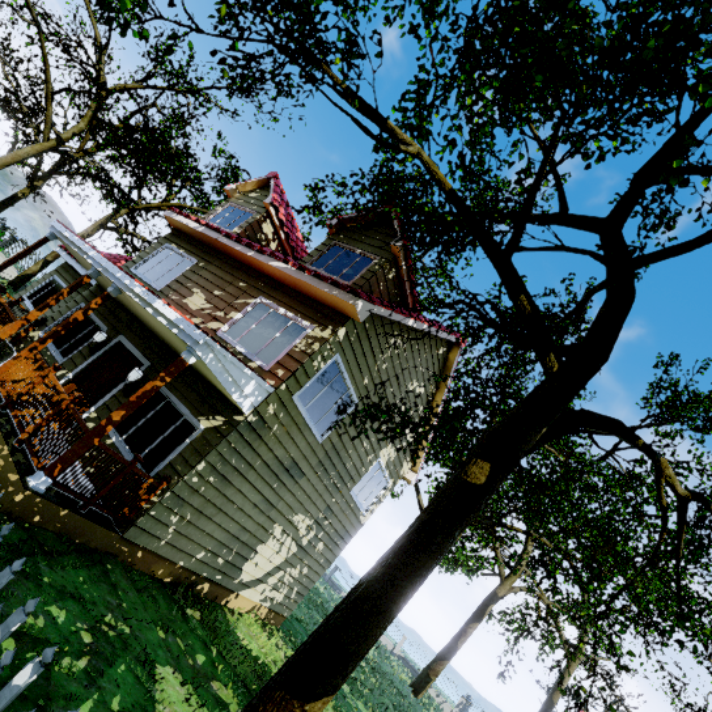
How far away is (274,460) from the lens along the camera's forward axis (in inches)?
353

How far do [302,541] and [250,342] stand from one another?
591 centimetres

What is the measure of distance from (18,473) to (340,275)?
699 cm

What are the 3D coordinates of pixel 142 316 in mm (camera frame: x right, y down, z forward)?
(-4724, -886, 9003)

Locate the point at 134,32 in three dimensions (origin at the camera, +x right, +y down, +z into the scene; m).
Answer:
(-2.24, -3.26, 4.08)

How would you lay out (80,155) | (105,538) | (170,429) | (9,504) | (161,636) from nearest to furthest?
(9,504), (161,636), (105,538), (170,429), (80,155)

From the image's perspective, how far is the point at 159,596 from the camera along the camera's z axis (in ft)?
23.8

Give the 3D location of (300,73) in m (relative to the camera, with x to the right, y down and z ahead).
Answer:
(-1.06, -5.30, 7.77)

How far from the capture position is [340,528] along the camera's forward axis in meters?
12.9

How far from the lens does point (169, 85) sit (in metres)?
26.0

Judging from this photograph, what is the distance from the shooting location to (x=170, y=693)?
203 inches

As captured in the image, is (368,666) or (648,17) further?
(368,666)

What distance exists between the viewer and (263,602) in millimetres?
11294

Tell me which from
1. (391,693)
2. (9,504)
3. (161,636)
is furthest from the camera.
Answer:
(391,693)

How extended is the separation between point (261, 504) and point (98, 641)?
4.58 m

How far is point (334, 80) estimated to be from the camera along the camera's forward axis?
623cm

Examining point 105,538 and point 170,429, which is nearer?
point 105,538

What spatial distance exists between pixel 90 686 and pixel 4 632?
2.32 meters

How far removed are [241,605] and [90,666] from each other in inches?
271

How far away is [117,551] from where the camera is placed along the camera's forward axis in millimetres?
6889

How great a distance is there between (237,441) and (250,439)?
0.99 feet

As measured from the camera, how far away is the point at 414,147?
6.32 metres
